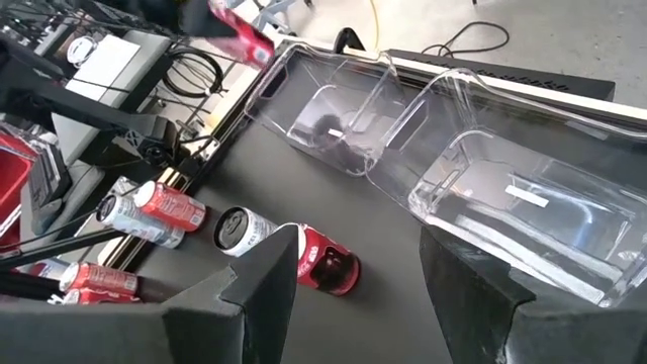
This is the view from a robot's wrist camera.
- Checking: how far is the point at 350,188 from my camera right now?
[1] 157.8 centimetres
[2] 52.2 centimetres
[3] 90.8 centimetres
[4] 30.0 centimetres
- 2
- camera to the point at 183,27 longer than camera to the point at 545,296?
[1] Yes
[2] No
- 1
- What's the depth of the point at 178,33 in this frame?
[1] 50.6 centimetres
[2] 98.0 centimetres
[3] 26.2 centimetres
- 1
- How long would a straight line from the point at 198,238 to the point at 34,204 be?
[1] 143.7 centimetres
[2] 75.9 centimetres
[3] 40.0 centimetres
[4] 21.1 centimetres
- 2
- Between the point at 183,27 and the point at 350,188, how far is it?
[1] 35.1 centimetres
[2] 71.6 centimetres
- 1
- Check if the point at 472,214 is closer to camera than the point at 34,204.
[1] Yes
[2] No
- 1
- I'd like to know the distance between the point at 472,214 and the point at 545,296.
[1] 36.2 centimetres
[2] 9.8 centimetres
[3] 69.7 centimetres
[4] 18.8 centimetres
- 1
